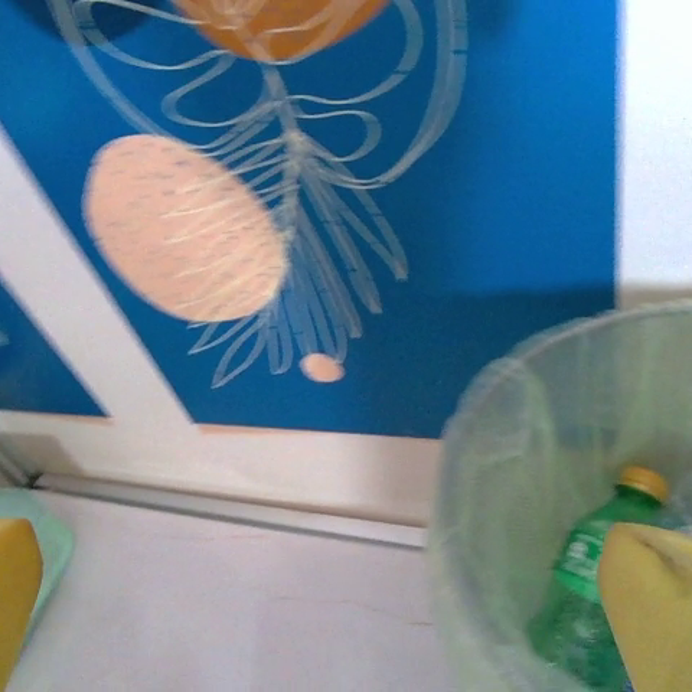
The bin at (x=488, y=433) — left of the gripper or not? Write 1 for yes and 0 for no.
0
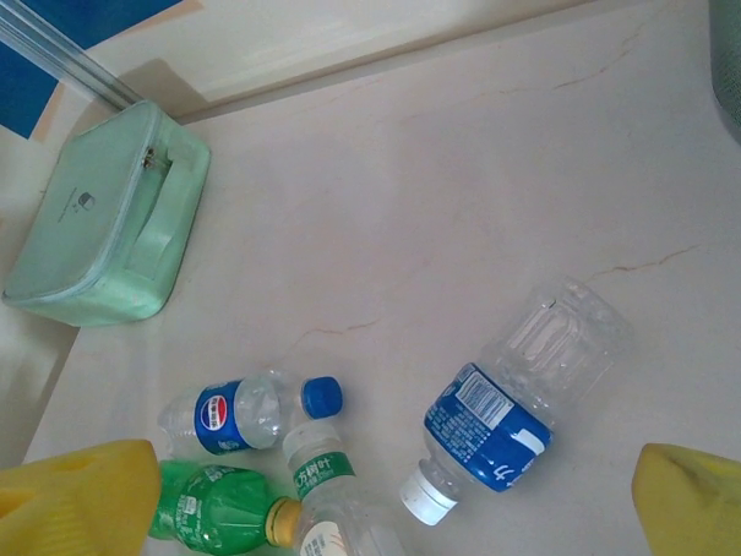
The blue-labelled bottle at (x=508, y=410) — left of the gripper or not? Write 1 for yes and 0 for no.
0
